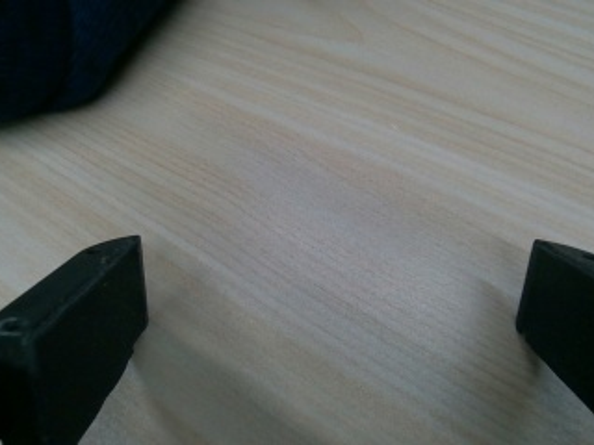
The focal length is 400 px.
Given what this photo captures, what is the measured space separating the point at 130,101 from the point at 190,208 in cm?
4.8

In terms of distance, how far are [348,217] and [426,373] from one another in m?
0.04

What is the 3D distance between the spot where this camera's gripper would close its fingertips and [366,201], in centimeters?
1.8

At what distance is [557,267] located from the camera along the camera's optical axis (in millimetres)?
73

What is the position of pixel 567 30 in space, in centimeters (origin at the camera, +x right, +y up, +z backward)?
(10.0, 7.1, -14.9)

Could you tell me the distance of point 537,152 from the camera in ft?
0.41

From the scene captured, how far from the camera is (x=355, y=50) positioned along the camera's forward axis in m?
0.14

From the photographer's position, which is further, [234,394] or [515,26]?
[515,26]

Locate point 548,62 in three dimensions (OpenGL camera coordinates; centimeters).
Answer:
(8.8, 5.6, -14.2)

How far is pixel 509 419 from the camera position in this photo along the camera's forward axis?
9.0 centimetres

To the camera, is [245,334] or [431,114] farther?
[431,114]

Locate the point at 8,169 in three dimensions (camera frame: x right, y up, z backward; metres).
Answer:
(-0.087, 0.016, -0.120)

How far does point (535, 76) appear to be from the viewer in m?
0.14

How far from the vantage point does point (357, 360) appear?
0.10 m

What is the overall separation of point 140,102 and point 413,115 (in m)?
0.09

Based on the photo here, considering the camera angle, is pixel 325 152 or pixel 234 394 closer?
pixel 234 394

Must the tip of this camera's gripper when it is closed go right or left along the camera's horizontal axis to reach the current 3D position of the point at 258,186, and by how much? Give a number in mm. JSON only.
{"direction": "left", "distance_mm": 18}

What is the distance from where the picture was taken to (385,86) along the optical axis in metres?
0.14

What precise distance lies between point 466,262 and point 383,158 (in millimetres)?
38

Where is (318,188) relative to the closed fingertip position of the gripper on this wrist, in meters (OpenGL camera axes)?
(-0.001, 0.016, -0.005)

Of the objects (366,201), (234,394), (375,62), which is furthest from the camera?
(375,62)

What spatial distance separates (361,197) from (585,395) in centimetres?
6.7

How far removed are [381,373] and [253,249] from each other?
0.145 feet

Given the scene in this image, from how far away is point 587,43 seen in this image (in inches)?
5.75

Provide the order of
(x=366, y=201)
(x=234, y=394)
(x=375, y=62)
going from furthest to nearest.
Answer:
1. (x=375, y=62)
2. (x=366, y=201)
3. (x=234, y=394)

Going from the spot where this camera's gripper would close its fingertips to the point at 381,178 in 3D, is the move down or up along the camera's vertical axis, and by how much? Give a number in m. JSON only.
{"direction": "up", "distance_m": 0.019}

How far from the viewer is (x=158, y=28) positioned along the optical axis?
149 mm
